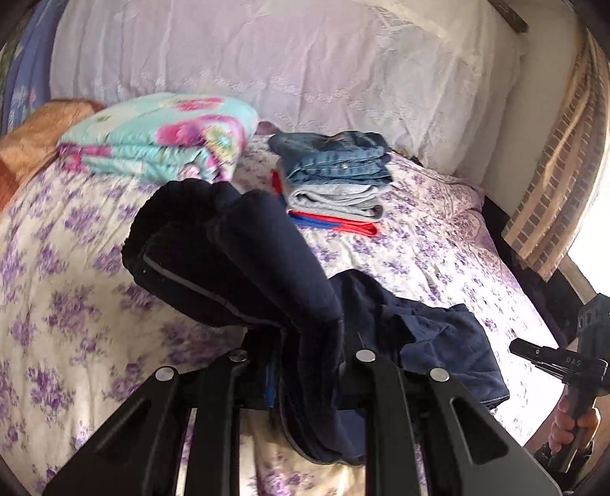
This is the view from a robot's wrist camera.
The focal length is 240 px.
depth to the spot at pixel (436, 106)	26.3 in
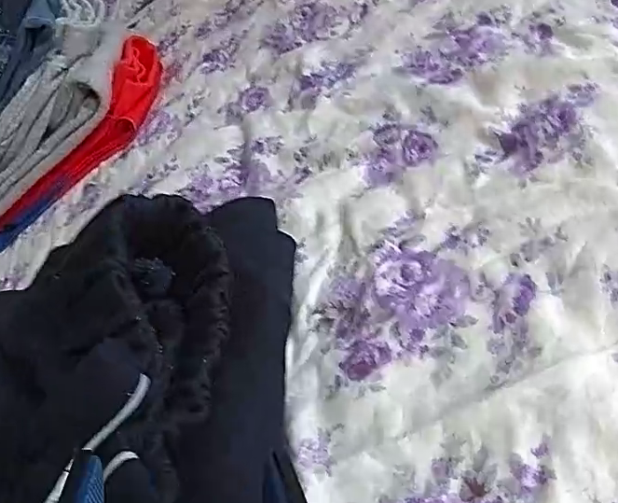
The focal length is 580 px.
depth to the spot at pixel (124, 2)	26.0 in
